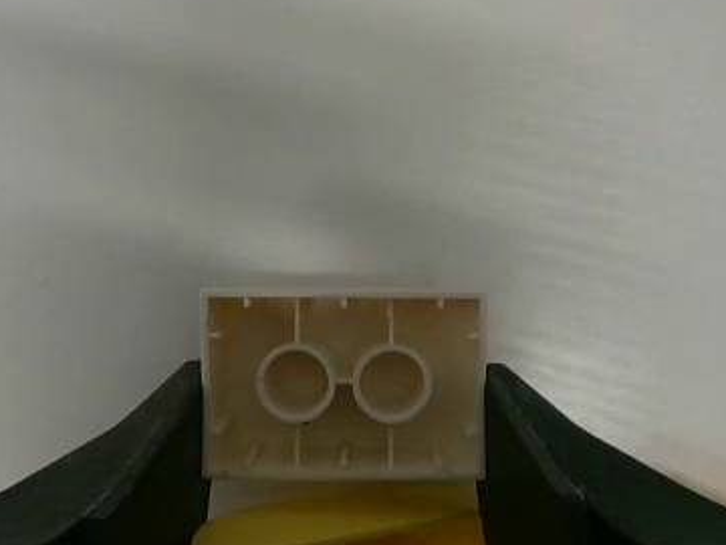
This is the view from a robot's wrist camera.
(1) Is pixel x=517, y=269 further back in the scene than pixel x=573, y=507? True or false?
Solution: true
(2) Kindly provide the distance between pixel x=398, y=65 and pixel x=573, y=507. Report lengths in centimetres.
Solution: 9.6
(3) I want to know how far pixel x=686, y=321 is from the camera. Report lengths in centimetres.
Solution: 15.4
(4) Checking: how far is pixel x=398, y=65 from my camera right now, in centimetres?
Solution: 15.4
